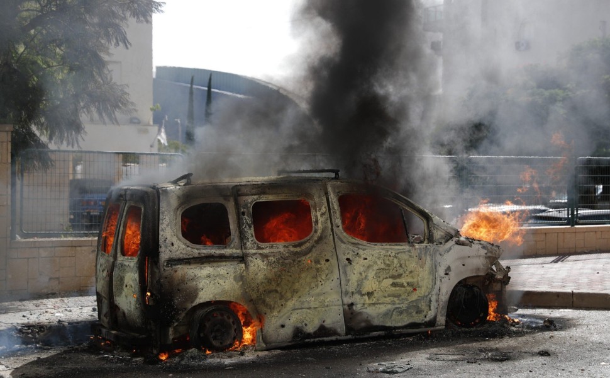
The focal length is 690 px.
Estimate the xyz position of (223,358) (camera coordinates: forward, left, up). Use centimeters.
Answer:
(616, 73, -151)

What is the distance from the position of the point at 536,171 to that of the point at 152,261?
9.71 meters

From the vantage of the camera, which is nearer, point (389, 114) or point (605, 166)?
point (389, 114)

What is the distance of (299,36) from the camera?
35.8 feet

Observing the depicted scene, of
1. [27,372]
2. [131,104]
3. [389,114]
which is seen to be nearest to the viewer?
[27,372]

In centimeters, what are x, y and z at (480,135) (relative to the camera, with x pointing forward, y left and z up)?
(2247, -573, 175)

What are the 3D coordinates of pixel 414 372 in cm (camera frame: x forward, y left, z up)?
(561, -89, -149)

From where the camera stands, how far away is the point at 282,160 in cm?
1080

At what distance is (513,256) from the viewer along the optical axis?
527 inches

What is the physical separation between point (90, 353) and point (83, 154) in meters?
4.75

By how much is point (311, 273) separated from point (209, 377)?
1.37 m

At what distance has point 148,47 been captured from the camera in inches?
1603

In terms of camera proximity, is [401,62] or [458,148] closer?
[401,62]

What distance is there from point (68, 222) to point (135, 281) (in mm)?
5032

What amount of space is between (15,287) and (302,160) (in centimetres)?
467

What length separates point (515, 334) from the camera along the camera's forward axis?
7062mm

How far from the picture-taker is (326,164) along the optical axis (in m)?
10.1

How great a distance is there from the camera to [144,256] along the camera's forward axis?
598 centimetres

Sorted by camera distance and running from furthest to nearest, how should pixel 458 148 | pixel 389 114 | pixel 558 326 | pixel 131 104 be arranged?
pixel 458 148 > pixel 131 104 > pixel 389 114 > pixel 558 326

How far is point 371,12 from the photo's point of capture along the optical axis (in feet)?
35.3

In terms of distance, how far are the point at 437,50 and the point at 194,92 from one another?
159 ft

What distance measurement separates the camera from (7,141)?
32.8 feet

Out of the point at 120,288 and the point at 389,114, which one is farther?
the point at 389,114
